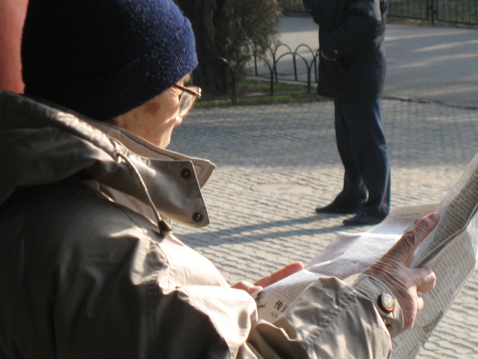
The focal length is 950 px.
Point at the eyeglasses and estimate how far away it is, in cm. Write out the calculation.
Position in the image: (187, 98)
Edge pixels: (181, 116), (192, 86)
Size in the image = √((192 − 181)² + (116 − 86)²) = 32 px
Physical size ≈ 5.5 cm
Distance from the camera = focal length × physical size ÷ size in the image = 950 × 5.5 ÷ 32 = 163.3 cm
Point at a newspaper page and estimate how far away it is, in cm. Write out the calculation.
Position in the image: (342, 259)
Edge pixels: (257, 309), (437, 203)
Size in the image = √((437 − 257)² + (309 − 203)²) = 209 px
Physical size ≈ 37.1 cm
Distance from the camera = focal length × physical size ÷ size in the image = 950 × 37.1 ÷ 209 = 168.6 cm
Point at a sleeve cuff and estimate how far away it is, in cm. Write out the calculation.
Position in the image: (380, 300)
Edge pixels: (357, 274), (403, 331)
Size in the image = √((403 − 357)² + (331 − 274)²) = 73 px
Physical size ≈ 11.5 cm
Distance from the camera = focal length × physical size ÷ size in the image = 950 × 11.5 ÷ 73 = 149.7 cm
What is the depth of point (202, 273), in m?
1.44
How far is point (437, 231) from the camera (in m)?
1.59
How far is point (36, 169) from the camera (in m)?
1.39
